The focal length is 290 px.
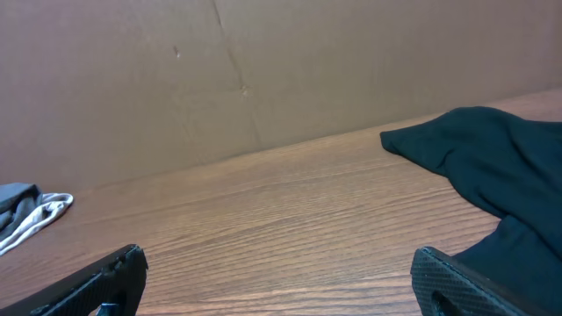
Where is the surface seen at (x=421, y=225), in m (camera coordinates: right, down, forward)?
(0.170, 0.081, 0.337)

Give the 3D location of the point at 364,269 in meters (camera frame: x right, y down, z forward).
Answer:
(0.092, 0.121, 0.302)

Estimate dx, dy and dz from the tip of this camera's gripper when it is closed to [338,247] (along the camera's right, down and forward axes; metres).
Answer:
(0.072, 0.073, 0.245)

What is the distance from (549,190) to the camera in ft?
1.043

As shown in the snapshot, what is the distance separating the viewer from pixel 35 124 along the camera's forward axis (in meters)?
0.632

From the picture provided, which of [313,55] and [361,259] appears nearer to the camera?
[361,259]

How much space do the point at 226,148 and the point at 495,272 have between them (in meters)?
0.528

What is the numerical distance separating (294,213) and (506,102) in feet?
1.614

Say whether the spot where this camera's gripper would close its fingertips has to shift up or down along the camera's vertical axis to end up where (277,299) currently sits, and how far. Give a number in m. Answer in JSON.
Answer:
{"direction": "down", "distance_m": 0.115}

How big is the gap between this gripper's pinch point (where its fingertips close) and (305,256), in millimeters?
261

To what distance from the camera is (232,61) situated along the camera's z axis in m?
0.569

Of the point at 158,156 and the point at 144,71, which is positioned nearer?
the point at 144,71

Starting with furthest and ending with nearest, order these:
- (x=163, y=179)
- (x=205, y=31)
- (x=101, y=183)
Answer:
(x=101, y=183) → (x=163, y=179) → (x=205, y=31)

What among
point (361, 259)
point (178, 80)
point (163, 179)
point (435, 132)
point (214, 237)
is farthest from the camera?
point (163, 179)

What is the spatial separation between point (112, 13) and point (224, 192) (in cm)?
39.2

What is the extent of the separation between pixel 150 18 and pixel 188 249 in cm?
42.5

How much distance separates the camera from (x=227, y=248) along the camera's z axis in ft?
1.270

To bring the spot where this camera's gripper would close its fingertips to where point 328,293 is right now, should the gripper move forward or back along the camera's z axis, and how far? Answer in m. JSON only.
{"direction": "forward", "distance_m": 0.193}

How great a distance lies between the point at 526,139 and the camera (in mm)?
387

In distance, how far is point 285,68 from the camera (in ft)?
1.890

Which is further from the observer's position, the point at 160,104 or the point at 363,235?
the point at 160,104

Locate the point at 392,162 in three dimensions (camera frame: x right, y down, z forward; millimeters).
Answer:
(189, 10, 470)

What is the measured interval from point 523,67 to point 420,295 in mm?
690

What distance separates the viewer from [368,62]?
57.0 centimetres

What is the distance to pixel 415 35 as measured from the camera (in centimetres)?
54.6

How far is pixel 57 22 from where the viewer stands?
53.0 centimetres

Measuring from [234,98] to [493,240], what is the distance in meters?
0.493
